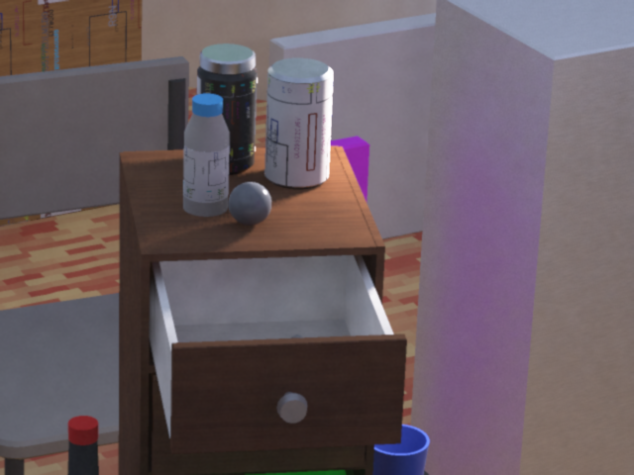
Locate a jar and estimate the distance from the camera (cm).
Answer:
(238, 96), 244.6 cm

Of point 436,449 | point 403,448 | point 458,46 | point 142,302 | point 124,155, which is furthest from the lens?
point 436,449

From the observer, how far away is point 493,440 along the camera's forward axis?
383.4 centimetres

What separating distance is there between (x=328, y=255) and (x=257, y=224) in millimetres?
83

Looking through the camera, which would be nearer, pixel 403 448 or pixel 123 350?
pixel 123 350

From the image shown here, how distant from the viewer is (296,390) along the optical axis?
2.187m

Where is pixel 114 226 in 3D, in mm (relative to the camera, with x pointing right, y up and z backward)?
(-437, 25, -5173)

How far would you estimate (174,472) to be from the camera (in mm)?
2396

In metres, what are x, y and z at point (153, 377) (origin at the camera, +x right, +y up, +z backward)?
(-0.161, -0.138, -2.358)

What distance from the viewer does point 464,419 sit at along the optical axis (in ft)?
12.806

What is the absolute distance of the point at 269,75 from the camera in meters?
2.425

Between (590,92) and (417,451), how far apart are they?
977 mm

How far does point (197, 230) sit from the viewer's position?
2.359 metres

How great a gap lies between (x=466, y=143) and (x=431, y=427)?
1.743 feet

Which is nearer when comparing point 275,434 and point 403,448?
point 275,434

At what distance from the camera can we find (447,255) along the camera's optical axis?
385.7 cm

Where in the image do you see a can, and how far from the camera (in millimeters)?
(298, 123), 2424 millimeters

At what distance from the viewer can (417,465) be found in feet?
9.023

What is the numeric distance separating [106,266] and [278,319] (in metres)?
2.573
